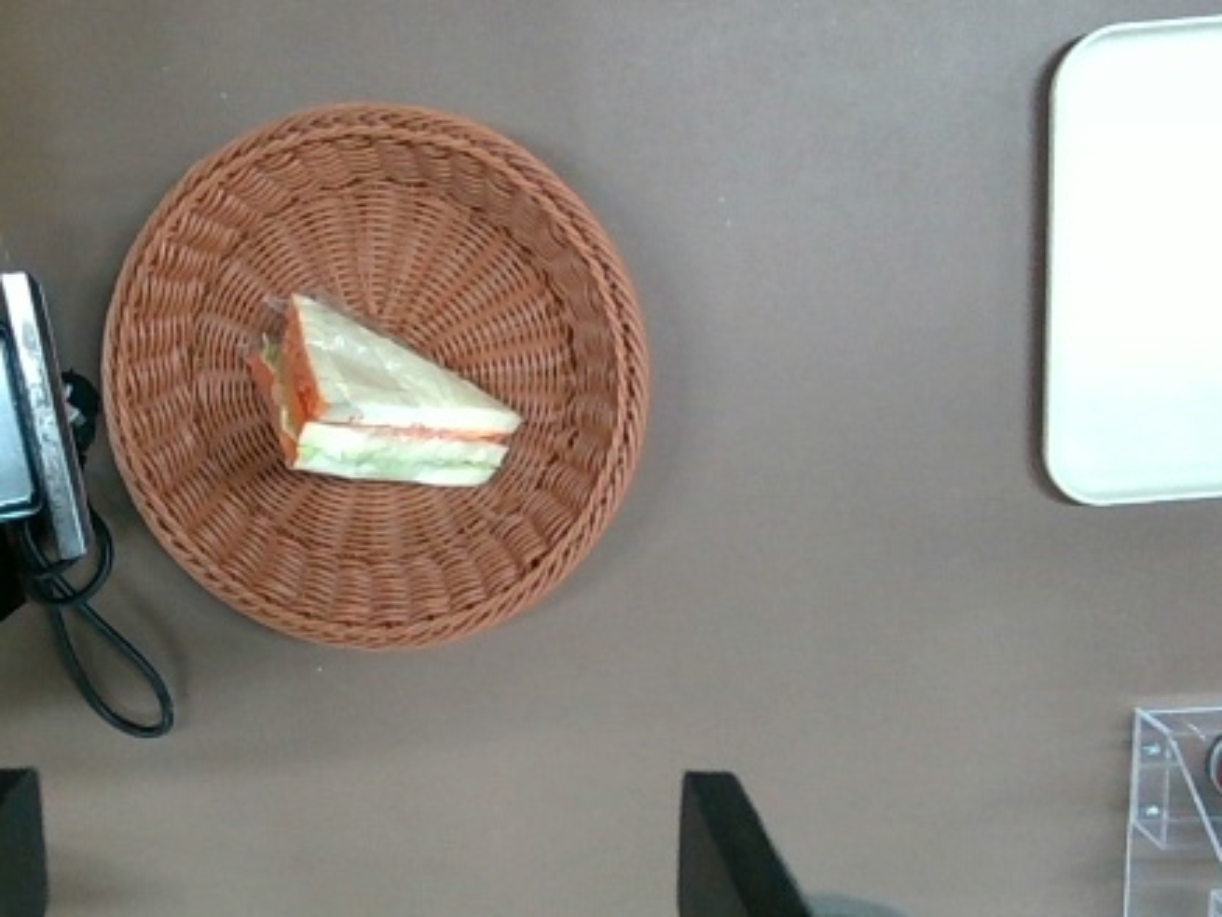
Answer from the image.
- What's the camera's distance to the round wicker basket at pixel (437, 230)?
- 59.9 cm
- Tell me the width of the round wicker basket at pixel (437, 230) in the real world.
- 28.9 cm
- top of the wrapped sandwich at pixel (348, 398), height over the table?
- 13.4 cm
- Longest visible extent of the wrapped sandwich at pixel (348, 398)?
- 14.4 cm
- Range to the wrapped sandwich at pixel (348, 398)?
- 50.7 cm
